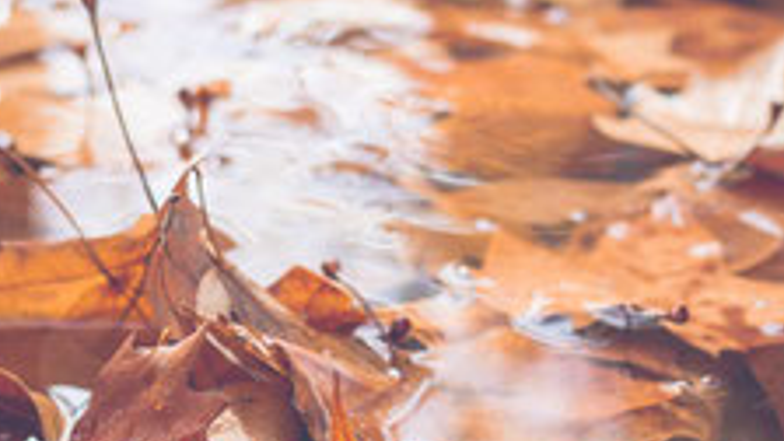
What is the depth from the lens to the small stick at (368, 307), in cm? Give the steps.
Edge pixels: (328, 259), (397, 348)
True size across the line of sight: about 3.0 cm
Size in the image = sqrt((397 - 328)^2 + (348 - 259)^2) = 113 px
Focal length: about 3380 px
Distance from the camera = focal length * true size / size in the image = 3380 * 3.0 / 113 = 89.7 cm
